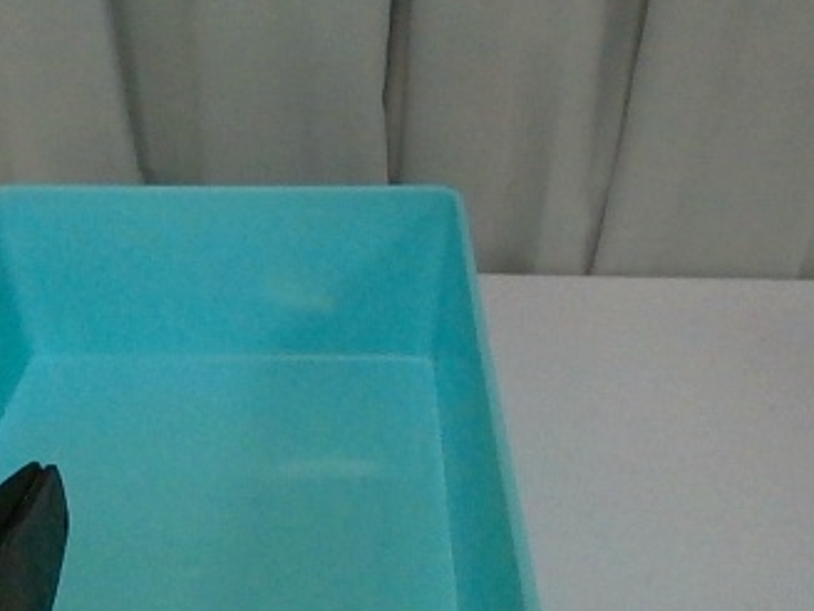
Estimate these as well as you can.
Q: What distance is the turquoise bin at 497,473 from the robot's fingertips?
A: 22.5 cm.
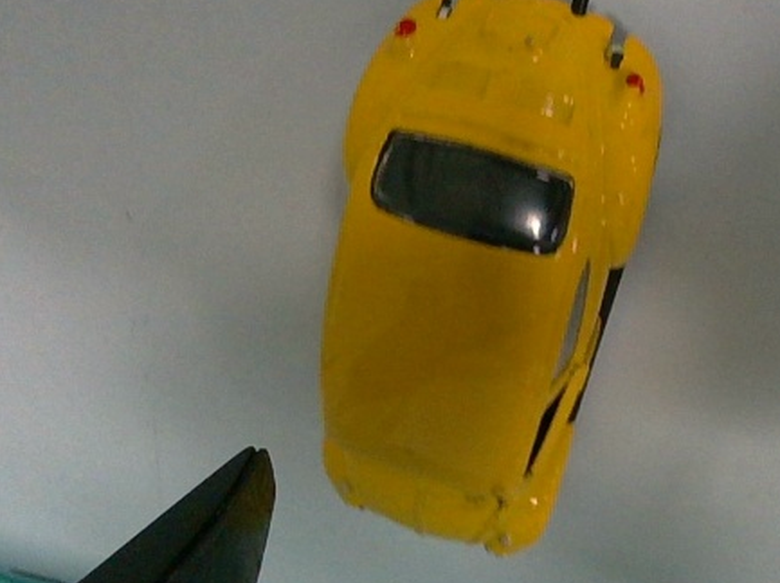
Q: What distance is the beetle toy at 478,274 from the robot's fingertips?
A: 3.0 cm.
